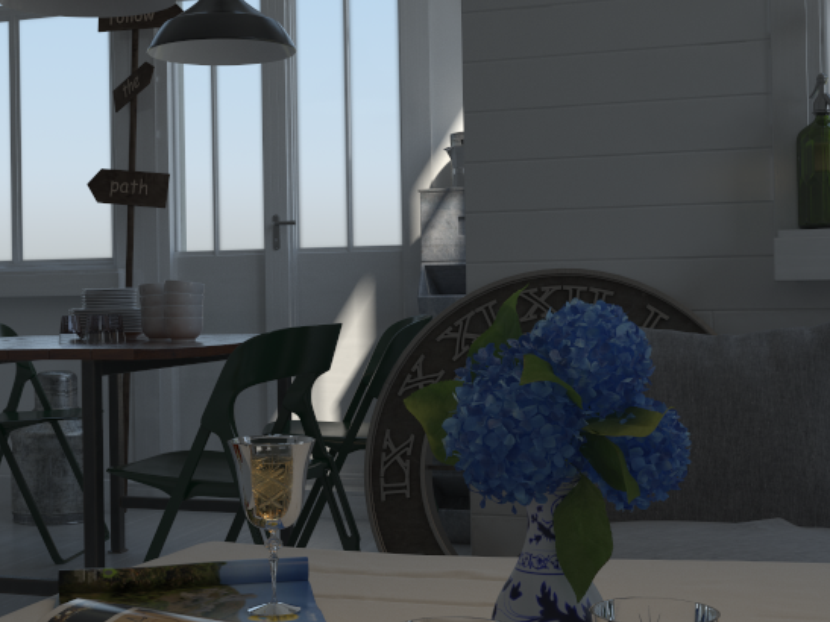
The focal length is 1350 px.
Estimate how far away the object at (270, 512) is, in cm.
149.5
